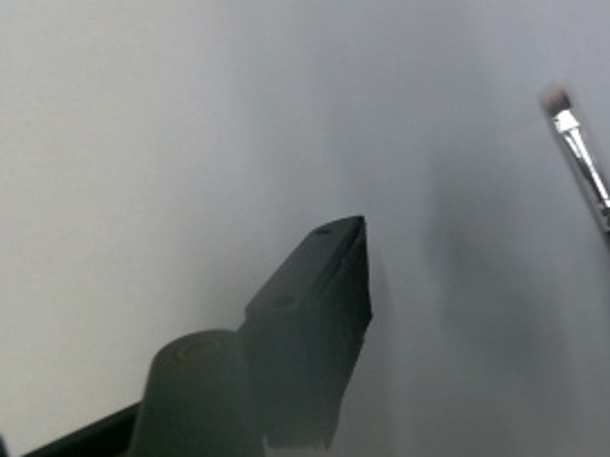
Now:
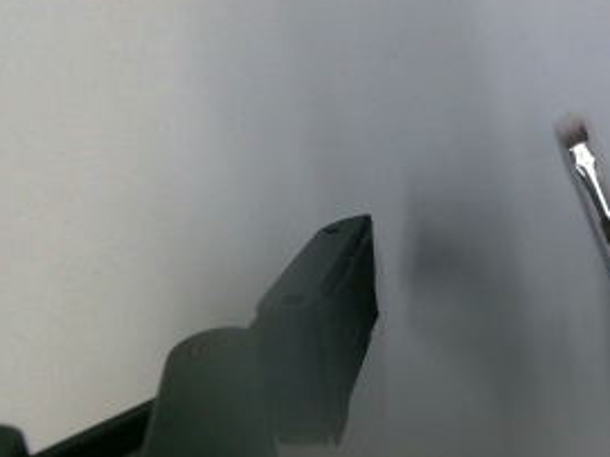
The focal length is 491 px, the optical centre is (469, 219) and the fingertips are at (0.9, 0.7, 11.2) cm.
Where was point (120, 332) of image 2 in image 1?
[138, 325]
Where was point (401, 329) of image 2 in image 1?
[411, 316]
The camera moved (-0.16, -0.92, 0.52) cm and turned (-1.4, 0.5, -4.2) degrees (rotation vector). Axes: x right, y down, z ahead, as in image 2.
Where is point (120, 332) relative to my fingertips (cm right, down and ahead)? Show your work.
Match in image 1: (138, 325)
Lens distortion: small
With the camera's turn undone = (138, 325) rotated by (1.4, -0.5, 4.2) degrees = (127, 288)
Shift in y = 288 − 332 = -44 px
Pixels from centre = 288 − 219 = 69 px
Depth = (focal length × move down − pixels from centre × move ahead) ÷ shift = (491 × (-0.92) − 69 × 0.52) ÷ (-44) = (-451.72 − 35.88) ÷ (-44) = -487.6 ÷ (-44) = 11.1 cm
Right of the camera = (x − centre x) × depth ÷ focal length = (120 − 469) × 11.1 ÷ 491 = -7.9 cm
Down from the camera = (y − centre y) × depth ÷ focal length = (332 − 219) × 11.1 ÷ 491 = 2.6 cm
From the fingertips = (right, down, depth) − fingertips = (-7.9, 2.6, 11.1) − (0.9, 0.7, 11.2) = (-8.8, 1.9, -0.1) cm
Between the fingers? no
